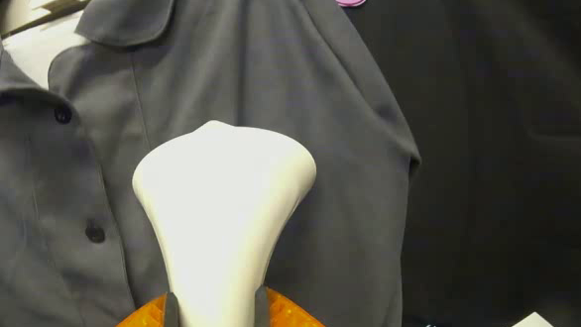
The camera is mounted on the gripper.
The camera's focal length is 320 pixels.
In this photo, of the shirt located at 167,118 and the steamer located at 221,208, the one closer to the camera is the steamer.
The shirt located at 167,118 and the spot at pixel 332,45 sit about 12.8 cm from each other.
Taking depth into account, the steamer located at 221,208 and the spot at pixel 209,88 are 10.3 cm apart.
The spot at pixel 173,86 appears at a camera distance of 19.9 cm.
Of the spot at pixel 209,88 and the spot at pixel 416,135, nearest the camera position is the spot at pixel 209,88.
The distance between the lens and the spot at pixel 18,61 is 17.0 cm.
